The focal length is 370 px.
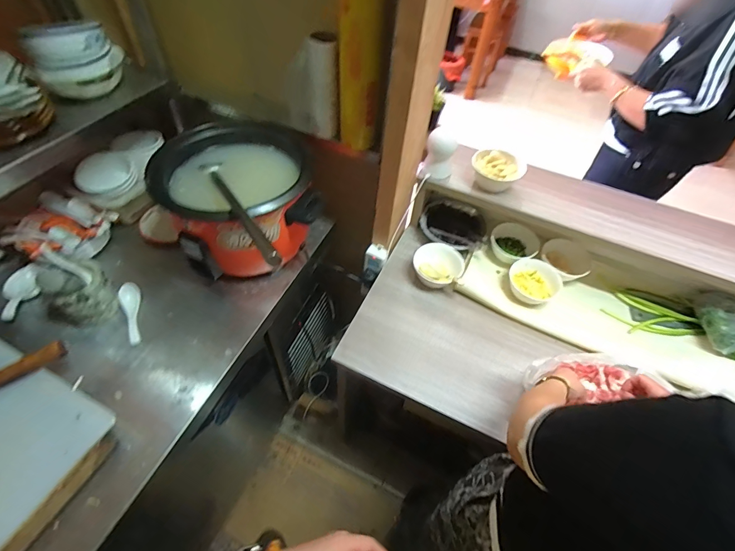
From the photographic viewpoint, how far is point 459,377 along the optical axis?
2.608 feet

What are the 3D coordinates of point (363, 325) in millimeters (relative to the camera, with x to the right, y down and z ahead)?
(-8, 115, 846)

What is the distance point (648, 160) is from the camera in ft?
3.672

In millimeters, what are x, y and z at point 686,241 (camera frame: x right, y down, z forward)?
(701, -75, 813)

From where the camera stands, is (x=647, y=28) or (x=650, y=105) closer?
(x=650, y=105)

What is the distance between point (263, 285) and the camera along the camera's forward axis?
87.0 centimetres

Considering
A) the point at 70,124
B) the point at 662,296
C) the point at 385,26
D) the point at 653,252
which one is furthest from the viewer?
the point at 662,296

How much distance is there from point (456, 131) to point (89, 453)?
63.75 inches

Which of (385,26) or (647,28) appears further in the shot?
(647,28)

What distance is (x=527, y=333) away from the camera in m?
0.872

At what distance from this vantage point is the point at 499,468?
608 mm

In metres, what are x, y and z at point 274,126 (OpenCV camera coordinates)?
(-0.220, -0.354, 0.871)

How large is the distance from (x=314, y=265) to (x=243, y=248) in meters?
0.295

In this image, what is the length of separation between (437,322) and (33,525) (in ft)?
2.549

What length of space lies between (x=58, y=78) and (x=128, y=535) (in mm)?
865

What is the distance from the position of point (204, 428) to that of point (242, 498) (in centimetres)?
71.8

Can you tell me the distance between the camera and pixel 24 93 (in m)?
0.608

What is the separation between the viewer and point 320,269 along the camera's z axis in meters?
1.073

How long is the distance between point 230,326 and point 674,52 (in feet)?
4.310

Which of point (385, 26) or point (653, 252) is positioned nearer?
point (385, 26)

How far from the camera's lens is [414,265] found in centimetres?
93.5

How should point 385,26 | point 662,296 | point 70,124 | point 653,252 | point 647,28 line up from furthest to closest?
point 647,28 > point 662,296 > point 653,252 > point 70,124 > point 385,26

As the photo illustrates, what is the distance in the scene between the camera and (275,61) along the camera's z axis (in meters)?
1.064
